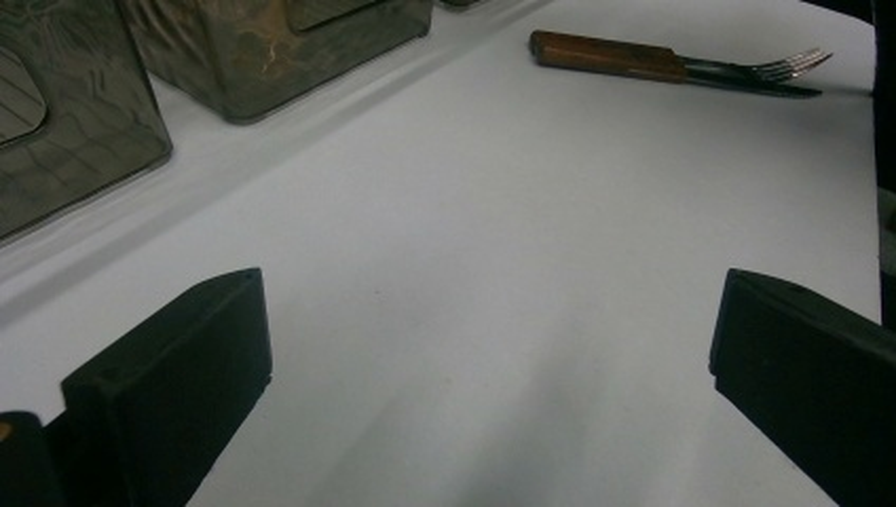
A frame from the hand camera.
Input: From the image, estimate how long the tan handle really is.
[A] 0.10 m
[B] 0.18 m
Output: [A] 0.10 m
